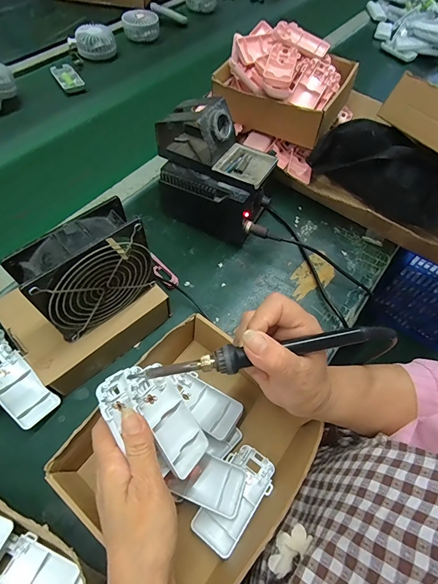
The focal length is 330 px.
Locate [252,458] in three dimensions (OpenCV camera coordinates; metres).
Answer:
(0.037, 0.182, 0.363)

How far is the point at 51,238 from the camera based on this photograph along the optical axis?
0.964 ft

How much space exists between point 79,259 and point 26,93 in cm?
62.2

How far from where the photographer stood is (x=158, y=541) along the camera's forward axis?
0.727ft

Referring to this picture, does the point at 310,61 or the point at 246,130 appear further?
the point at 246,130

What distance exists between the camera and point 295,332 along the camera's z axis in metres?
0.269

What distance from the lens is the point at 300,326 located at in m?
0.267

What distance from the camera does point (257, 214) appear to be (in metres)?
0.522

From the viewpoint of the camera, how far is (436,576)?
196 mm

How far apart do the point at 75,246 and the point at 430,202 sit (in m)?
0.518

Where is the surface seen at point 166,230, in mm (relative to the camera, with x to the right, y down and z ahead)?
(-84, -98, 532)

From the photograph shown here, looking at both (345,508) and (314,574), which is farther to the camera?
(345,508)

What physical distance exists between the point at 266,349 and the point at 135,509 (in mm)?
142

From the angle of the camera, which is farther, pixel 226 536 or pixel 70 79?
pixel 70 79

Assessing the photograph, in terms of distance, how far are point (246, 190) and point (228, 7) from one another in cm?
100.7

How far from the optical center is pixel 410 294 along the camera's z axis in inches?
45.21

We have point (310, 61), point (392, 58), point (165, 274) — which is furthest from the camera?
point (392, 58)

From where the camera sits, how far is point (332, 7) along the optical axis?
1.112m

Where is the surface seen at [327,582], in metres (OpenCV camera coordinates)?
(0.075, 0.201, 0.230)

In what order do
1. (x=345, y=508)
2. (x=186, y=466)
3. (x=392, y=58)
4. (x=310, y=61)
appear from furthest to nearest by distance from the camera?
(x=392, y=58), (x=310, y=61), (x=186, y=466), (x=345, y=508)

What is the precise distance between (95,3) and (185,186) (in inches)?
34.28

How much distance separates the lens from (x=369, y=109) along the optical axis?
0.690 m

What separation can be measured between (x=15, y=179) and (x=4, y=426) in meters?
0.485
